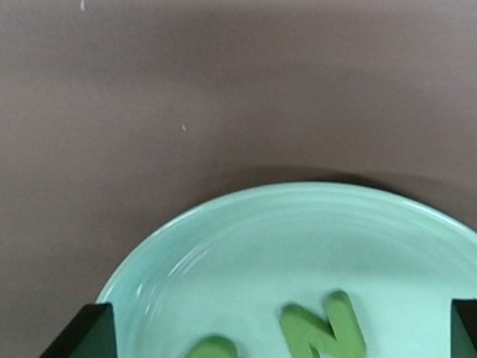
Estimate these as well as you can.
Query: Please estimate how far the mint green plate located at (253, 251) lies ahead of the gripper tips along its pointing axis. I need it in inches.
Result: In the pointing direction, the distance still to close between the jaws and the mint green plate located at (253, 251) is 2.6 in.
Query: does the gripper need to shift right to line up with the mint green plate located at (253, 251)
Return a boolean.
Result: false
